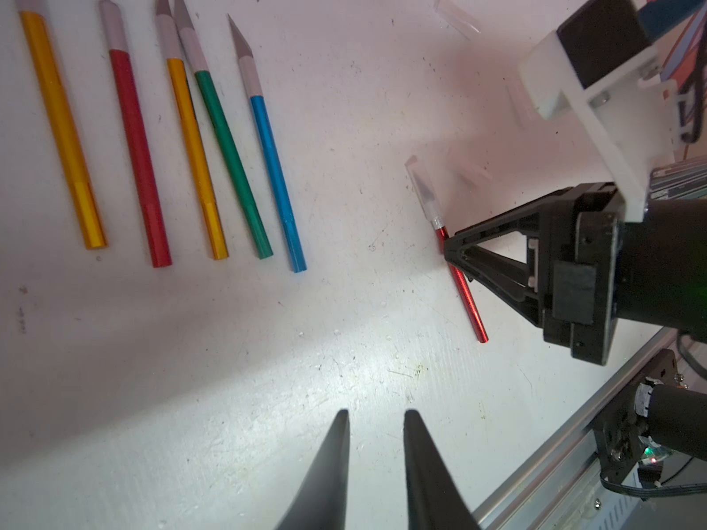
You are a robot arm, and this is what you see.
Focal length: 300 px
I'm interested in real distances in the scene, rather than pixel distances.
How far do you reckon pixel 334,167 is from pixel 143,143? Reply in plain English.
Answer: I'd say 9.5 cm.
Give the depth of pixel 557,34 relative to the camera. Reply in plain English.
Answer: I'd say 12.6 cm.
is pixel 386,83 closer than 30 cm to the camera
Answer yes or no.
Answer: Yes
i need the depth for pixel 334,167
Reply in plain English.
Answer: I'd say 18.6 cm.
